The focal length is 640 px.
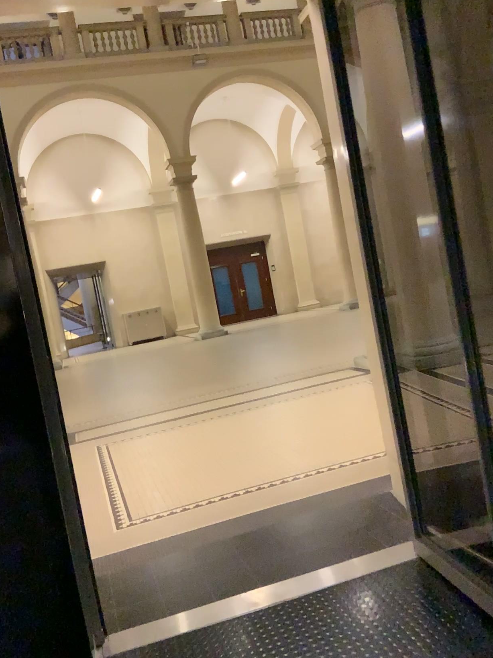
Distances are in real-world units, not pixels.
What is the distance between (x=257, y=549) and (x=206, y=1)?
8.39 feet

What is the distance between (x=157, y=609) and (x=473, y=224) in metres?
1.91

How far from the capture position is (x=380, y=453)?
4.16m

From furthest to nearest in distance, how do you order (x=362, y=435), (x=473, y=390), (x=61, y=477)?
(x=362, y=435), (x=61, y=477), (x=473, y=390)

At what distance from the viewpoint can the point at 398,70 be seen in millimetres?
2358

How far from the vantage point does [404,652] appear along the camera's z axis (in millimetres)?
2138

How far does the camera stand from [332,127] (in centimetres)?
268

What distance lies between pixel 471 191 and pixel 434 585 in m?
1.50

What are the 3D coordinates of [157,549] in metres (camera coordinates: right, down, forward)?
(-0.44, 1.10, 3.22)

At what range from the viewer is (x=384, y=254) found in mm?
2747

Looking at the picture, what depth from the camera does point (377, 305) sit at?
276 cm

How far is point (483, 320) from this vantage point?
203 cm

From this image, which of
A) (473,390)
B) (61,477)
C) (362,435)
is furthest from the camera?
(362,435)

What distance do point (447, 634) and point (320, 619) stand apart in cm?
45

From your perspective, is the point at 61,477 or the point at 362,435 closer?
the point at 61,477

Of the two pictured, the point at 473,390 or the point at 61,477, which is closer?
the point at 473,390

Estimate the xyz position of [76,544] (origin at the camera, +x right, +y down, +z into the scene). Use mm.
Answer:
(-568, 718, 2149)

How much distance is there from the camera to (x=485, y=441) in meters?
2.07

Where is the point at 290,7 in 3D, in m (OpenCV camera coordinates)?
(0.21, -1.56, 3.08)

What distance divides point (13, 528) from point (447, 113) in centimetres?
186

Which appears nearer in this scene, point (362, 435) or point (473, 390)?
point (473, 390)

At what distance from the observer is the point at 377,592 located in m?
2.51

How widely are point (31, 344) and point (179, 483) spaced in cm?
249
